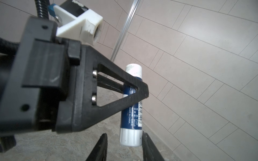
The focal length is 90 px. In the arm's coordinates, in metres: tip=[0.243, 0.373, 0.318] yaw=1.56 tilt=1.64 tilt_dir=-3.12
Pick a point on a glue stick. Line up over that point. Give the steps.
Glue stick: at (131, 115)
Going straight down, the gripper lands at: (123, 138)
Offset right in the image: about 0.001 m
Offset up in the image: about 0.011 m
Image right, in the arm's axes = (cos(yaw), sin(yaw)) = (cos(1.56), sin(1.56)) = (0.011, 1.000)
Image up, in the arm's axes = (-sin(yaw), cos(yaw)) = (-1.000, 0.011)
Move = offset right * image right + offset up * image up = 0.001 * (0.011, 1.000) + 0.011 * (-1.000, 0.011) = (-0.011, 0.001) m
Target = tip + move = (0.243, 0.373) + (-0.011, 0.001) = (0.232, 0.374) m
Distance to move = sqrt((-0.011)^2 + 0.001^2) = 0.011 m
Lined up before moving (within 0.02 m)? 0.011 < 0.02, so yes
